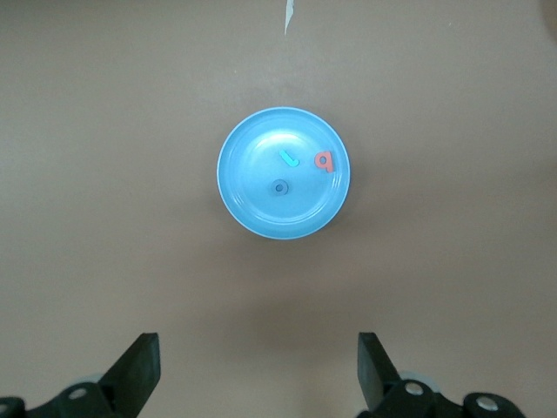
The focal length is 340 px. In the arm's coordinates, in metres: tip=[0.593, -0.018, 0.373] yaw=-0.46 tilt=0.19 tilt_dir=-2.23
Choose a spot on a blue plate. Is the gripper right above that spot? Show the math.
Blue plate: pixel (283, 169)
Where the gripper would land: (283, 187)
Gap right in the picture: about 0.000 m
Gap up in the picture: about 0.027 m
Picture right, in the arm's axes = (cos(yaw), sin(yaw)) = (cos(-0.46), sin(-0.46)) = (0.896, -0.444)
Picture up, in the arm's axes = (-sin(yaw), cos(yaw)) = (0.444, 0.896)
Move = gap right * picture right + gap up * picture up = 0.000 * (0.896, -0.444) + 0.027 * (0.444, 0.896) = (0.012, 0.024) m
Goal = tip + move = (0.593, -0.018) + (0.012, 0.024) = (0.605, 0.006) m
Length of the move = sqrt(0.012^2 + 0.024^2) = 0.027 m
Lined up (within 0.02 m)? 0.027 >= 0.02, so no
